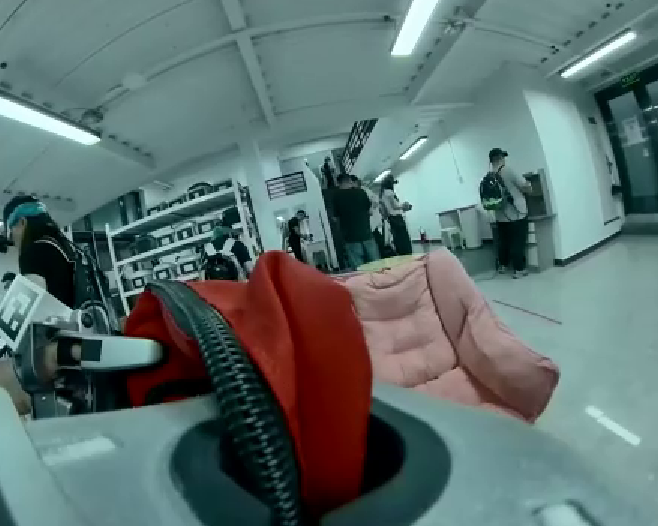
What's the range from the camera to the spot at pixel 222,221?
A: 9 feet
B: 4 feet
A: 9 feet
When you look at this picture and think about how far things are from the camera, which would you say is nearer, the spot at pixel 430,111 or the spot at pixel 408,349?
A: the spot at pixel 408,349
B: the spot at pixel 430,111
A: the spot at pixel 408,349
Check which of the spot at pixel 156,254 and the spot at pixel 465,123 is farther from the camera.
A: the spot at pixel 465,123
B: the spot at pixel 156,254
A: the spot at pixel 465,123
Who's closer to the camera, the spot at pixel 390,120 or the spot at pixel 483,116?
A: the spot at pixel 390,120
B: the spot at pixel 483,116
B: the spot at pixel 483,116
